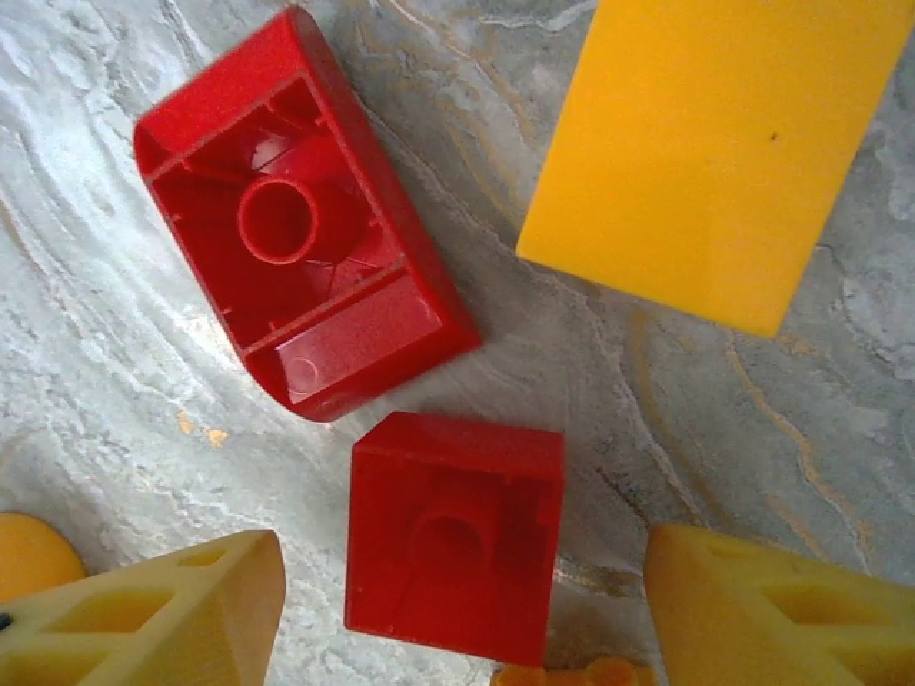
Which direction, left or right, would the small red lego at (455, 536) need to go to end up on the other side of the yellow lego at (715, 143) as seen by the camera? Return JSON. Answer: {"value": "right"}
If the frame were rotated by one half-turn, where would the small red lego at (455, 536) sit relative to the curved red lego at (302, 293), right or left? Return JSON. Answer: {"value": "left"}
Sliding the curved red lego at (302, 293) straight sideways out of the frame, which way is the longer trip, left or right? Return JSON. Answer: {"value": "right"}
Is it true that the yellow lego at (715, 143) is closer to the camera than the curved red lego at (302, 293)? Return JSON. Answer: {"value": "yes"}
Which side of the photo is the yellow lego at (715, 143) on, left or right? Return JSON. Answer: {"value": "right"}
